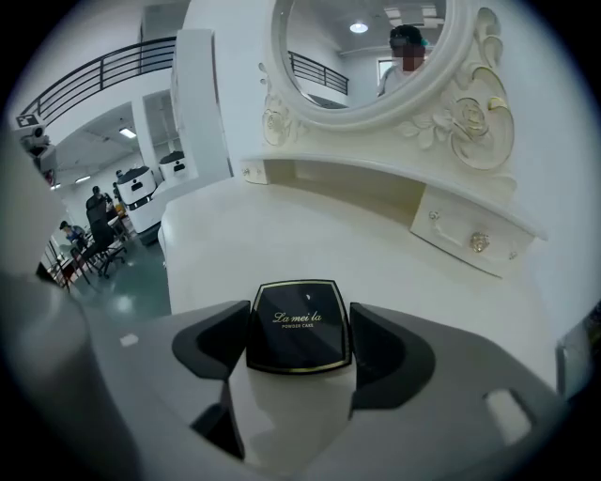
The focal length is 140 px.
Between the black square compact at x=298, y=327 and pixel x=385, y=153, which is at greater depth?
Pixel x=385, y=153 is the farther one.
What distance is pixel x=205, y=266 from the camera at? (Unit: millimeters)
Pixel x=205, y=266 sits about 186 millimeters away.
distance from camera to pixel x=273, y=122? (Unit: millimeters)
I'd estimate 417 millimeters.
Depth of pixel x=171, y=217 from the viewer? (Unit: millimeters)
344 millimeters or so.
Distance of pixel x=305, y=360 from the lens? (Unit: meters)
I'd say 0.078 meters.
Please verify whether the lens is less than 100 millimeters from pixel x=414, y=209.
no
